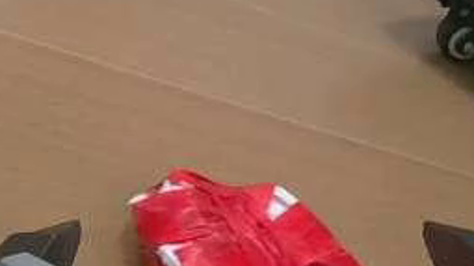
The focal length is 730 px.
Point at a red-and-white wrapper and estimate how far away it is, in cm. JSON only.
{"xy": [242, 237], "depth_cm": 22.8}
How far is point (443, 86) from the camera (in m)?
0.517
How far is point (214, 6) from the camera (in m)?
0.473
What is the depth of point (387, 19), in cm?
59.4
